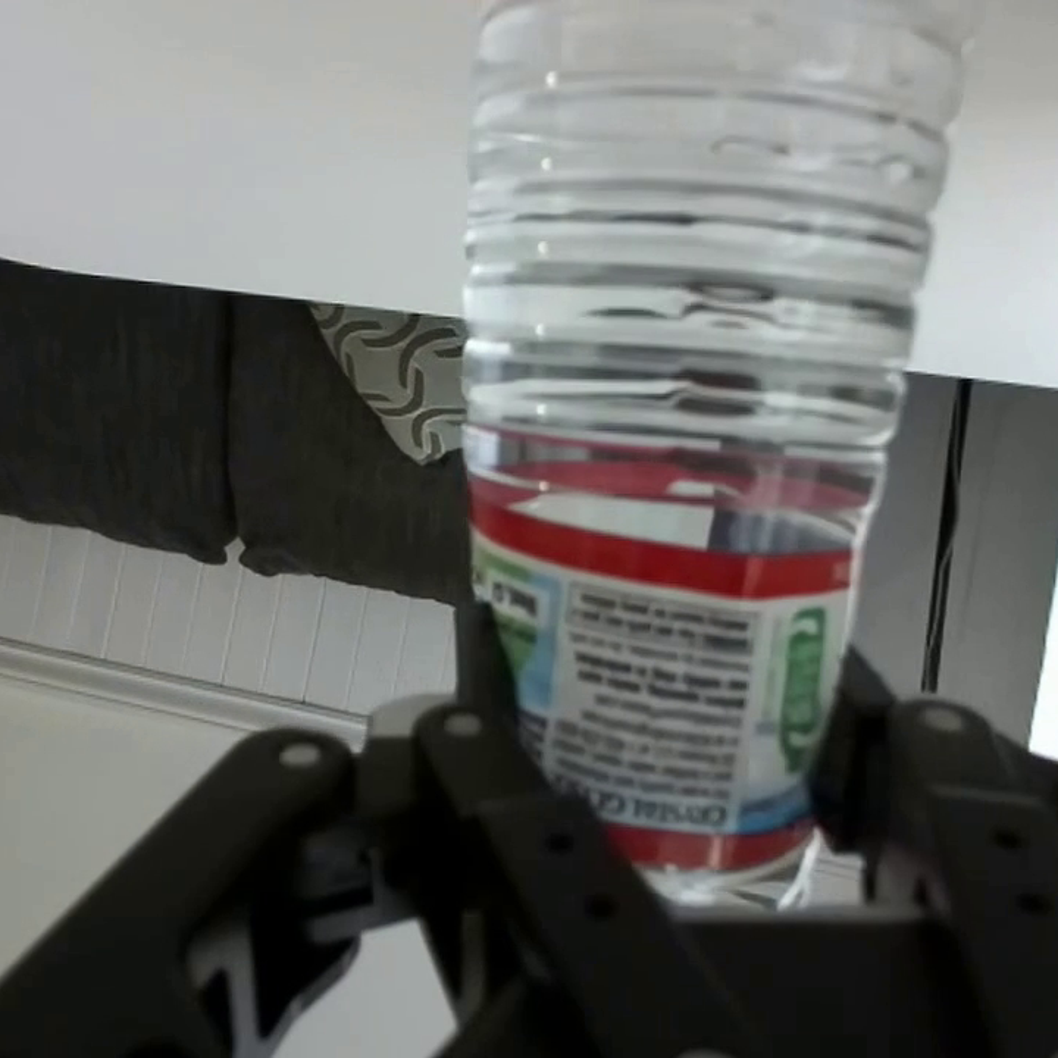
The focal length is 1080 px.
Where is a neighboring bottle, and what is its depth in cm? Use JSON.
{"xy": [709, 156], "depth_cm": 12.1}
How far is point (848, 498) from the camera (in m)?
0.132
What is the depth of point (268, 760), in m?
0.114
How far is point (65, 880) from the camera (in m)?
2.002
